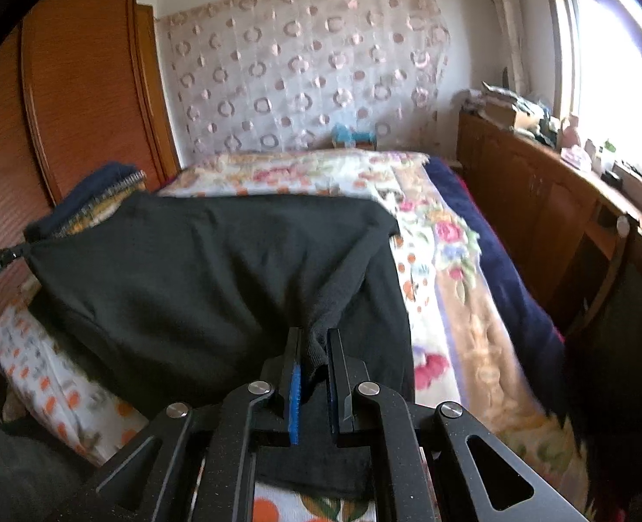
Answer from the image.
Prompt: From where this photo was taken, how far away is the point at (x=407, y=47)?
[A] 5.20 m
[B] 2.73 m
[C] 0.75 m
[D] 1.43 m
Response: [D] 1.43 m

Prompt: Depth of the point at (x=438, y=312) from the viewer?
[A] 0.61 m
[B] 0.31 m
[C] 0.16 m
Response: [A] 0.61 m

Prompt: From this vantage point, how far off is the point at (x=174, y=138)?
[A] 1.96 m
[B] 0.92 m
Response: [A] 1.96 m

Prompt: What distance is there between the point at (x=407, y=47) and the point at (x=294, y=108)?
[A] 0.99 m
[B] 0.53 m
Response: [A] 0.99 m

Prompt: Compute the depth of the point at (x=440, y=346) in camera coordinates.
[A] 0.53 m
[B] 0.98 m
Response: [A] 0.53 m

Prompt: Estimate the real-world distance between the point at (x=440, y=346) and the point at (x=438, y=312).
[A] 0.10 m
[B] 0.75 m
[C] 0.19 m
[D] 0.38 m
Response: [A] 0.10 m

Prompt: How far back from the lens is the point at (x=334, y=84)?
[A] 0.98 m
[B] 1.69 m
Response: [B] 1.69 m

Prompt: Where along the depth axis is the point at (x=530, y=192), counting from the camera?
[A] 2.68 m
[B] 1.07 m
[C] 1.69 m
Response: [B] 1.07 m

